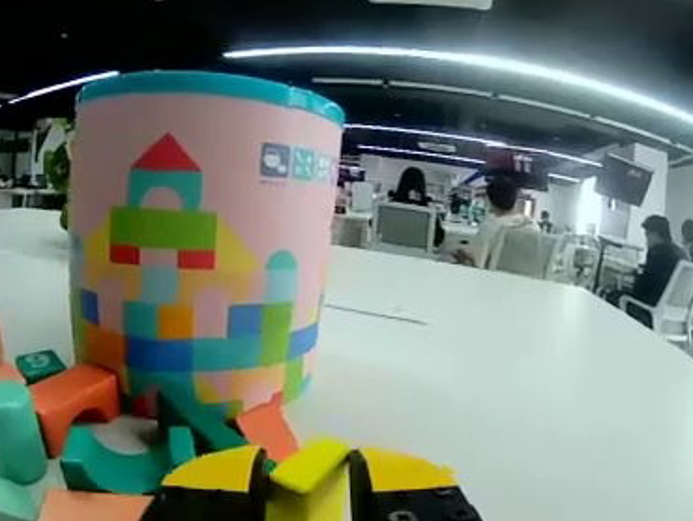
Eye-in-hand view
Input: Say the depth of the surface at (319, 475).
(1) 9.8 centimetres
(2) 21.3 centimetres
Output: (1)
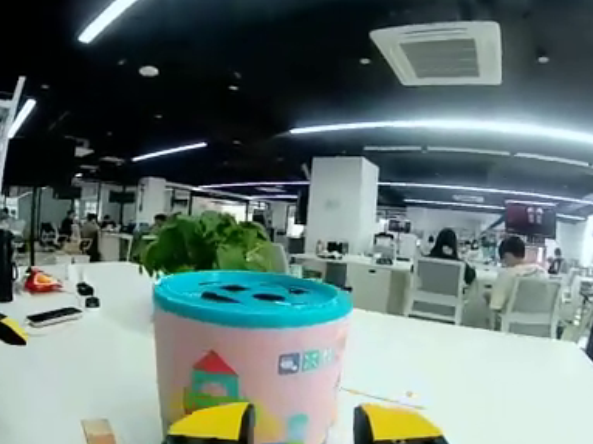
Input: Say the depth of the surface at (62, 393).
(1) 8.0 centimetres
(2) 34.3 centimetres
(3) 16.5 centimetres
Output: (2)
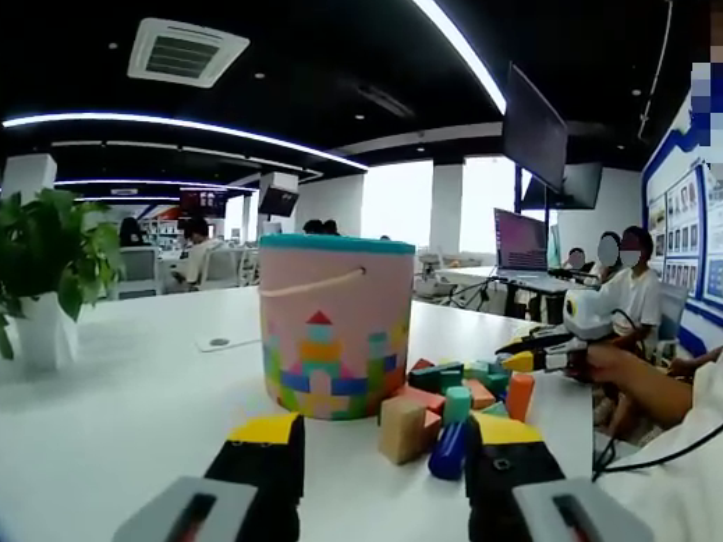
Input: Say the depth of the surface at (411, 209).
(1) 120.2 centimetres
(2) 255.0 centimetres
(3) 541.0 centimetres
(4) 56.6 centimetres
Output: (3)
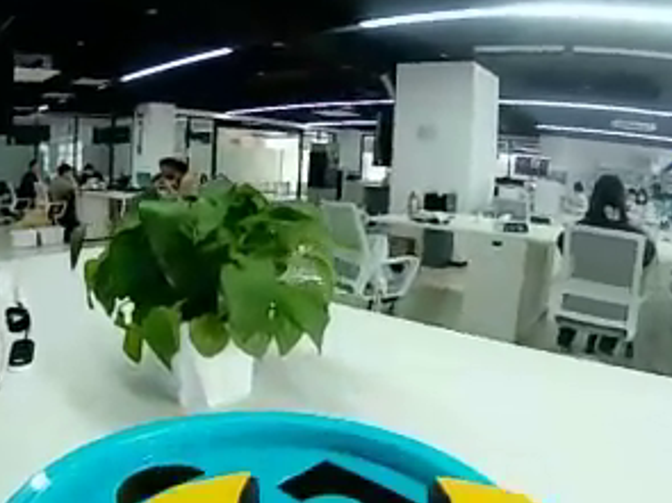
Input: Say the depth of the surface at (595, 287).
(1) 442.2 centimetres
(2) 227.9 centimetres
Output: (2)
